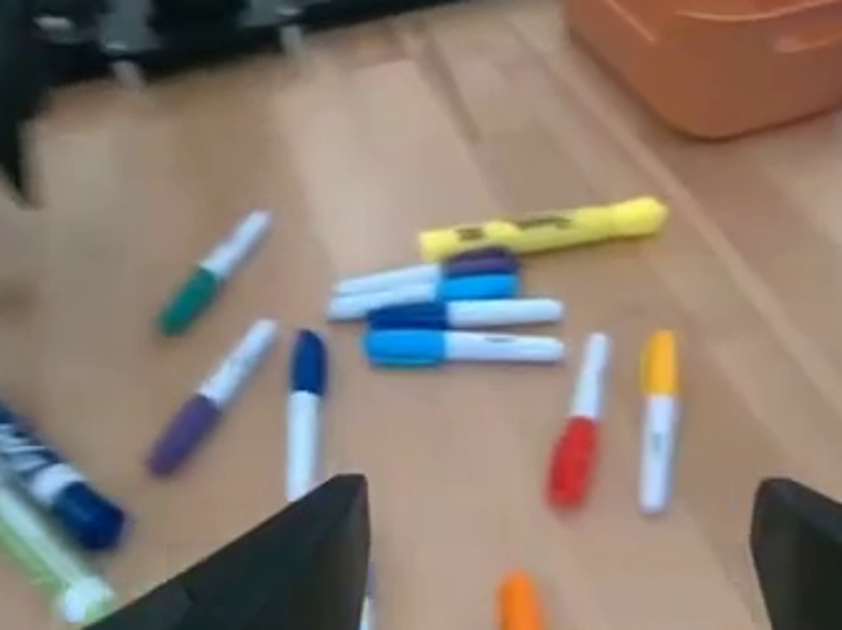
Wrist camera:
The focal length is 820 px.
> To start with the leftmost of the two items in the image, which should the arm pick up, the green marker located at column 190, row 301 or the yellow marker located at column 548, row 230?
the green marker
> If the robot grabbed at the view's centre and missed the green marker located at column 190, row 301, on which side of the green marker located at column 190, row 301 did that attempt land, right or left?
right
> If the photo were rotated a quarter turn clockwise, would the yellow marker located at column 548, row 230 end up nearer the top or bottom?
bottom
